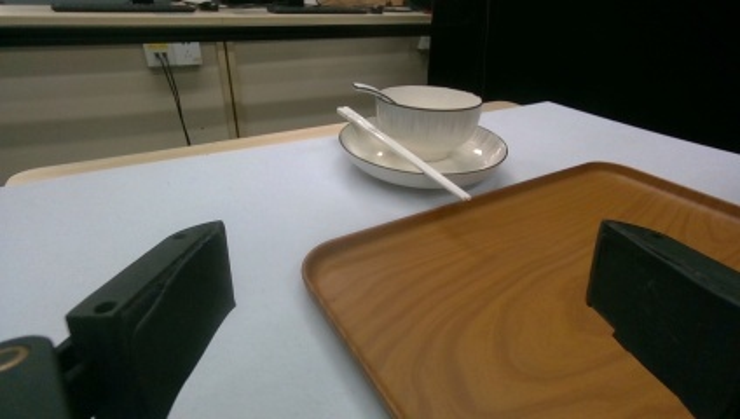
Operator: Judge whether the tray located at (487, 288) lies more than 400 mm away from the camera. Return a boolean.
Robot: false
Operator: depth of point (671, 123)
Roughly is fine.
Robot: around 835 mm
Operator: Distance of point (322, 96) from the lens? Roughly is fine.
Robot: around 1688 mm
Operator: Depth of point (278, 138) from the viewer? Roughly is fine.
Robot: around 548 mm
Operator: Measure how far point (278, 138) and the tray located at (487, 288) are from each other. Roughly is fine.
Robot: around 397 mm
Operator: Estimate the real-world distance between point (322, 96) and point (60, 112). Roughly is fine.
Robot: around 939 mm
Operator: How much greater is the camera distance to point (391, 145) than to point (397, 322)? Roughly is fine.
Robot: around 158 mm
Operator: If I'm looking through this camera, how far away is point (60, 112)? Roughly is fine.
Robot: around 1217 mm
